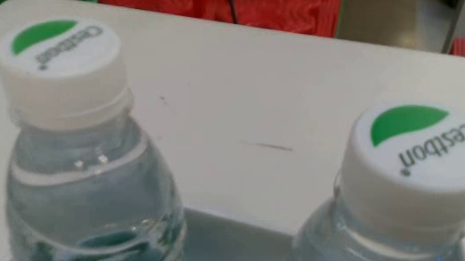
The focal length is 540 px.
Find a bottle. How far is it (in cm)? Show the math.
Pixel: (96, 218)
Opposite edges: (10, 232), (171, 176)
Size in the image = √((171 - 10)² + (232 - 176)²) = 170 px
Actual size ≈ 5.4 cm
Distance from the camera = focal length · actual size / size in the image = 540 · 5.4 / 170 = 17.2 cm
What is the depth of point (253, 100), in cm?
44.7
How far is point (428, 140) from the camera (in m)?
0.122
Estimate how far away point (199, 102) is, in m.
0.442
